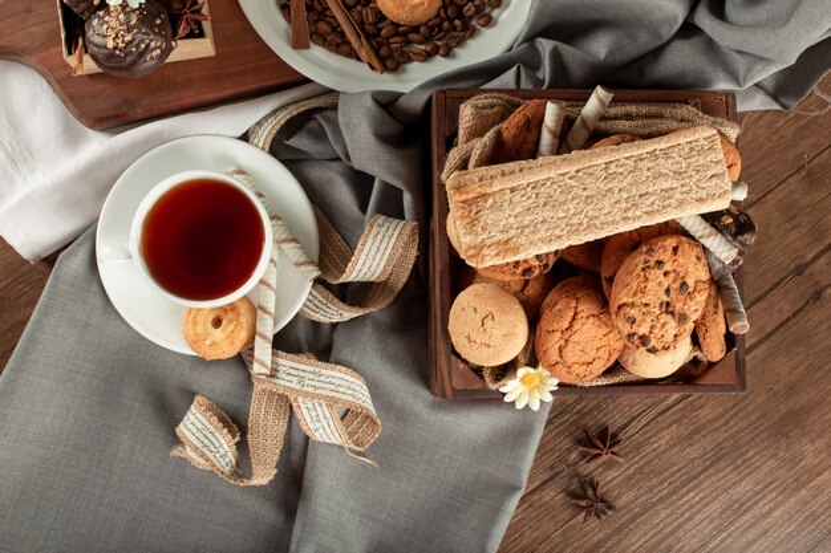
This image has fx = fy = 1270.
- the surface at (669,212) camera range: 73 cm.
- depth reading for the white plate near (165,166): 88 cm.
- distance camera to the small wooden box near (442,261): 81 cm.
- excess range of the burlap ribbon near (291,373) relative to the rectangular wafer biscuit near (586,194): 15 cm.
